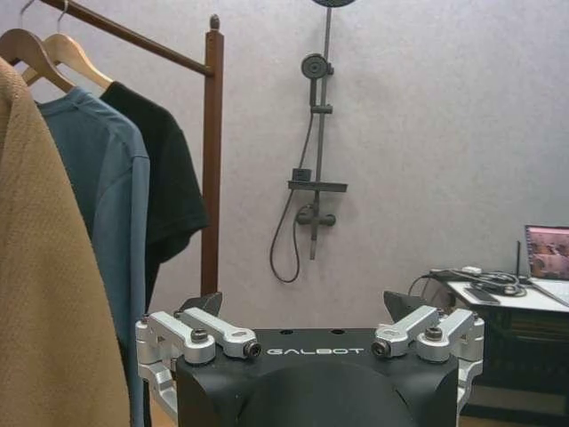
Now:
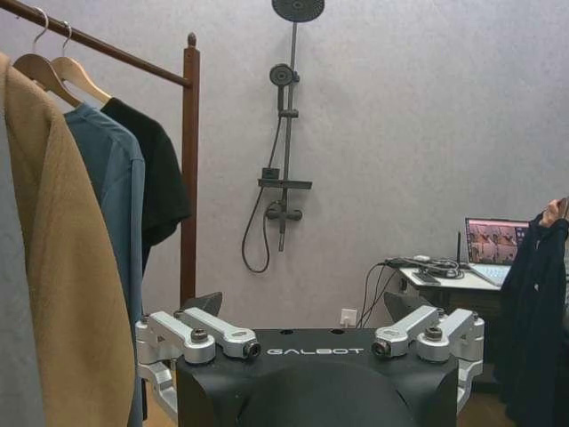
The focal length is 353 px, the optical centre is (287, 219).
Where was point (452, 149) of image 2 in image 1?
[507, 146]
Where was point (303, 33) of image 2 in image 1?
[338, 20]
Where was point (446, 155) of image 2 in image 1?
[501, 153]
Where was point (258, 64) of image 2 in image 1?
[289, 56]
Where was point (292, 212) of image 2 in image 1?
[324, 216]
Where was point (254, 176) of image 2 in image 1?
[284, 178]
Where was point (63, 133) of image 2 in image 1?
[30, 119]
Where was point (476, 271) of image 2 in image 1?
[541, 288]
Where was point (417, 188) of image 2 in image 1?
[466, 190]
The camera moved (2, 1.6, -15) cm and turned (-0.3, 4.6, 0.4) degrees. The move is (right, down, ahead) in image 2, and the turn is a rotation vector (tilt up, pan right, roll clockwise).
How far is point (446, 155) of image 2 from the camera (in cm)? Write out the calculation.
Match in image 1: (501, 153)
Lens distortion: small
Without the rotation = (501, 153) rotated by (0.3, -4.6, -0.4) degrees = (464, 153)
Disparity in x = 464 − 446 = 18 px
Pixels from centre = 464 − 287 = 177 px
Depth = (focal length × move right − pixels from centre × move ahead) / disparity = (353 × 2 − 177 × (-15)) / 18 = (706 − (-2655)) / 18 = 3361 / 18 = 186.7 cm
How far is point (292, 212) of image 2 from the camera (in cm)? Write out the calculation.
Match in image 1: (324, 216)
Lens distortion: small
Without the rotation = (324, 216) rotated by (0.3, -4.6, -0.4) degrees = (295, 214)
Disparity in x = 295 − 292 = 3 px, too small to triangulate
Estimated depth ≈ 189.7 cm
